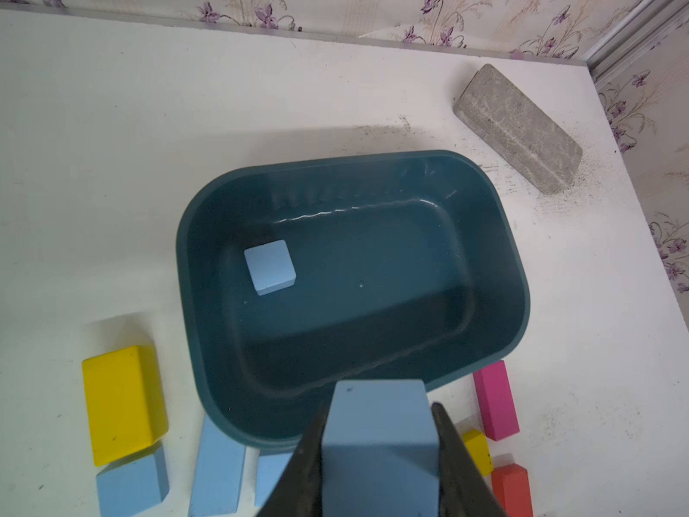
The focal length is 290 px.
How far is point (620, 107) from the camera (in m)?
0.502
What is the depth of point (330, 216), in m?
0.267
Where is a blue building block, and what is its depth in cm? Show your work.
Position in the image: (379, 446)
Edges: (321, 448), (439, 448)
Span in the image = 439 - 321 = 118 px
True span ≈ 2.9 cm
Distance from the camera = focal length · true span / span in the image = 290 · 2.9 / 118 = 7.1 cm
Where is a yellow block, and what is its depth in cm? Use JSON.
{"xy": [121, 375], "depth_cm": 17.7}
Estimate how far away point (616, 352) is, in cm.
34.6
